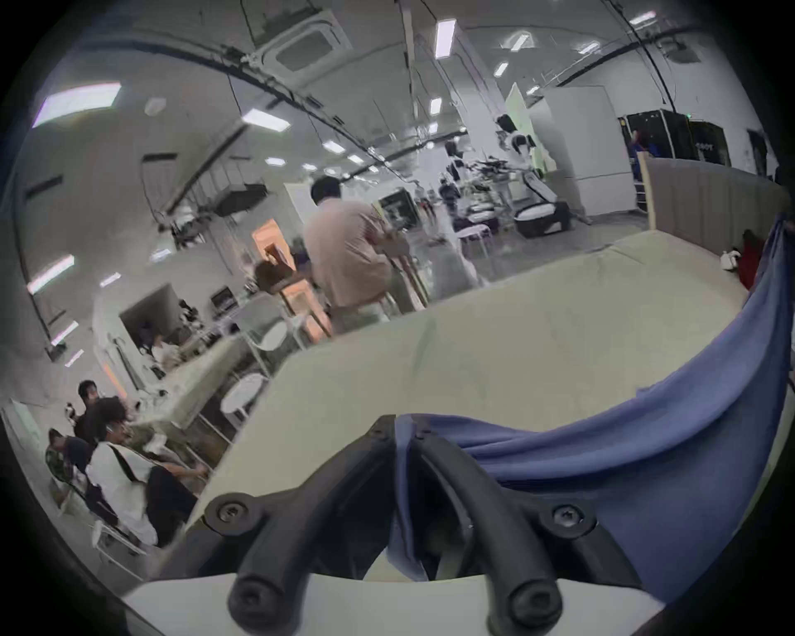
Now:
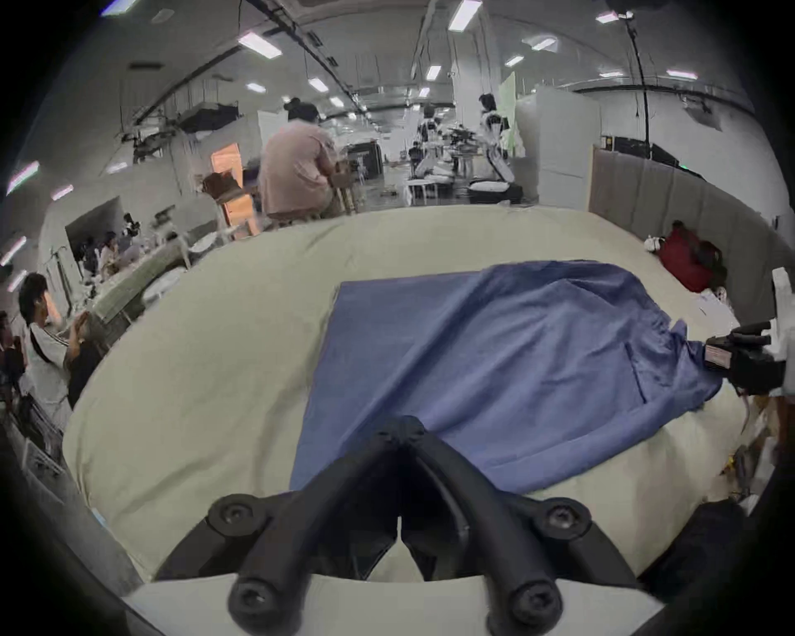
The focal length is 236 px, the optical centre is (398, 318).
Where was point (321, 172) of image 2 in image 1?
[374, 247]
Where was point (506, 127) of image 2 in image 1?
[531, 145]
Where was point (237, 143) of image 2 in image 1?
[274, 218]
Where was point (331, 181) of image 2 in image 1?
[386, 253]
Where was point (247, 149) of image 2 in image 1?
[285, 223]
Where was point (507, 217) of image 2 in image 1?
[600, 275]
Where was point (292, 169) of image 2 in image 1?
[346, 254]
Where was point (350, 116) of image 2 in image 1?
[372, 169]
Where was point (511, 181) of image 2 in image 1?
[554, 200]
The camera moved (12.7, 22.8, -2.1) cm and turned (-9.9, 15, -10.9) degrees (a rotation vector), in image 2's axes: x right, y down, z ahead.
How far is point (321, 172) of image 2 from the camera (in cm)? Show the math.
Match in image 1: (374, 247)
Lens distortion: too large to triangulate
Estimated depth ≈ 125.6 cm
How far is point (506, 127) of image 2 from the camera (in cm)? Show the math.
Match in image 1: (531, 145)
Lens distortion: too large to triangulate
Estimated depth ≈ 201.7 cm
